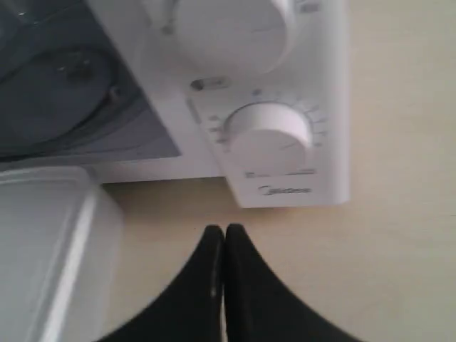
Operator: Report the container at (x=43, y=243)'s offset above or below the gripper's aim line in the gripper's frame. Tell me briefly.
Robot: Go 7.9 cm down.
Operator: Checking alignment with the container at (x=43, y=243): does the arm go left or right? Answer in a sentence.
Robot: Horizontally, the container at (x=43, y=243) is offset from the gripper to the left.
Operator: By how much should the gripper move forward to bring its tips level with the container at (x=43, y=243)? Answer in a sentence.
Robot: For the fingertips to be even with the container at (x=43, y=243), the arm must advance 12.4 cm.
